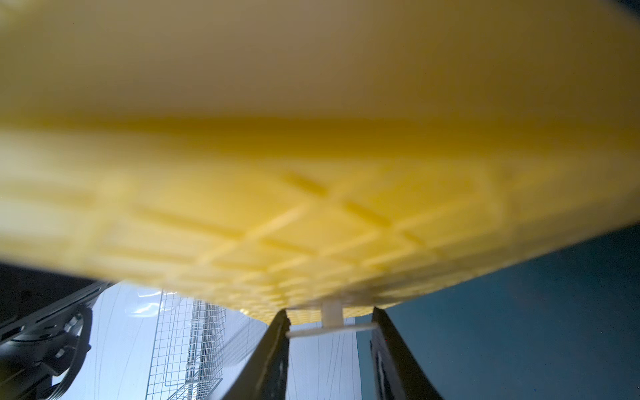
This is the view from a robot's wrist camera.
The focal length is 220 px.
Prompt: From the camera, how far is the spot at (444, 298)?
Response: Approximately 19.9 centimetres.

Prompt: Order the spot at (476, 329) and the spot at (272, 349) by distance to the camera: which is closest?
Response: The closer one is the spot at (272, 349).

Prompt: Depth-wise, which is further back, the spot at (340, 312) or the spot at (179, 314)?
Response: I'd go with the spot at (179, 314).

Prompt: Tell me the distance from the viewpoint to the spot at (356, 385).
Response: Around 58.3 centimetres.

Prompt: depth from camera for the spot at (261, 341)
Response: 7.5 centimetres, roughly.

